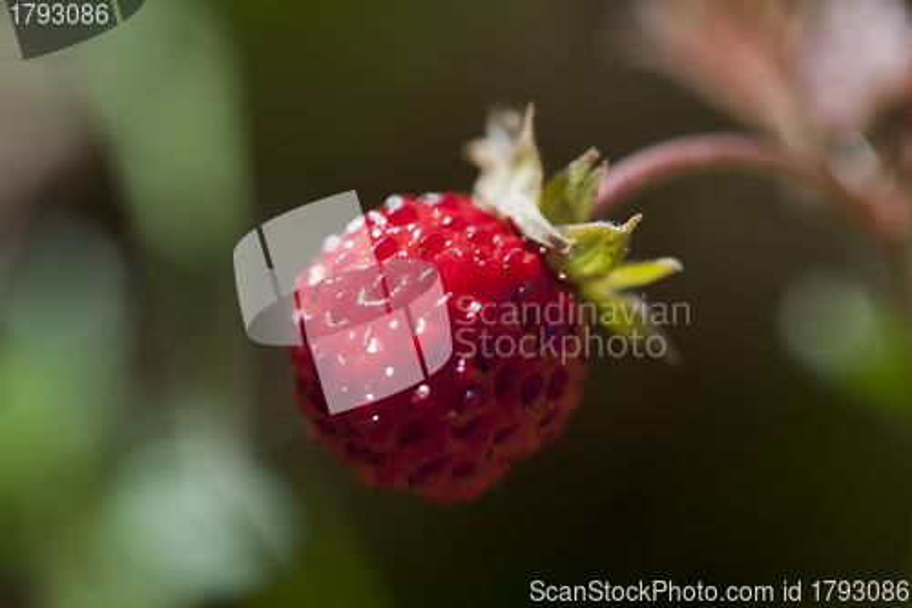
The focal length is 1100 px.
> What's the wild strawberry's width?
~1.1 centimeters.
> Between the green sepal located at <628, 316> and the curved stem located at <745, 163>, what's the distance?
~1.2 centimeters.
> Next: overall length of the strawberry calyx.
~1.2 centimeters.
